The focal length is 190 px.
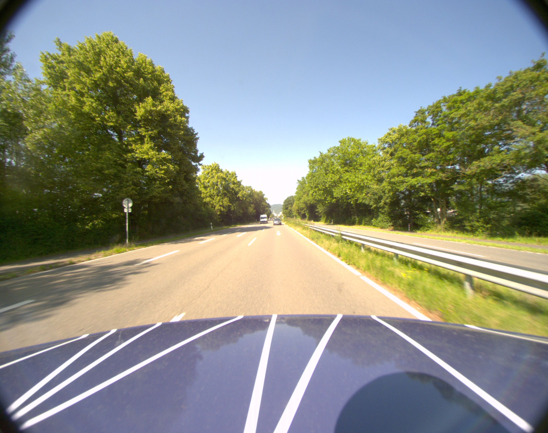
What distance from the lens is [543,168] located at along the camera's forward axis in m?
10.4

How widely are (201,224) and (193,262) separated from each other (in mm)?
27068

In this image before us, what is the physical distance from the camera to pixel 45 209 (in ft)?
36.0

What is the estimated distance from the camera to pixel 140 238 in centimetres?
1809

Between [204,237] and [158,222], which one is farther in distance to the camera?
[158,222]

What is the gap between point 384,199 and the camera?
27.9 metres

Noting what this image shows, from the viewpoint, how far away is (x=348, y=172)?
40.3m

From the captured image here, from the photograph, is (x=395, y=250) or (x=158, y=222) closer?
(x=395, y=250)

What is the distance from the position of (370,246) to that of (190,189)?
19038 millimetres

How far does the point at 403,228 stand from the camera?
89.9 feet

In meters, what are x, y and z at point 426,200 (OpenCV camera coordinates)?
(21.13, -2.47, 26.90)

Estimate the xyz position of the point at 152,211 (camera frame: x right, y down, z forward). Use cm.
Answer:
(-1283, -77, 2018)

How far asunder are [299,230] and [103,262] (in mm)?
15215

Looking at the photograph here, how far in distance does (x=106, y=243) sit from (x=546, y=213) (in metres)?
36.8

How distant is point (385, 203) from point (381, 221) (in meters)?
2.78

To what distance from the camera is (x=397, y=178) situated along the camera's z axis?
937 inches

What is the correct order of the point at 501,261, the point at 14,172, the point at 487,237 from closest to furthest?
the point at 501,261 → the point at 14,172 → the point at 487,237

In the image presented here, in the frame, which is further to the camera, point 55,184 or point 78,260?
point 55,184

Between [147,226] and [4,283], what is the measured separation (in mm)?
16615

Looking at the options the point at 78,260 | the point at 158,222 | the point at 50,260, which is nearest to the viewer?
the point at 78,260

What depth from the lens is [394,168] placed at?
989 inches

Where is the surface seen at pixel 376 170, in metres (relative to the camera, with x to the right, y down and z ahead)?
(15.65, -7.48, 29.77)

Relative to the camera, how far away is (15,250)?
31.3 ft
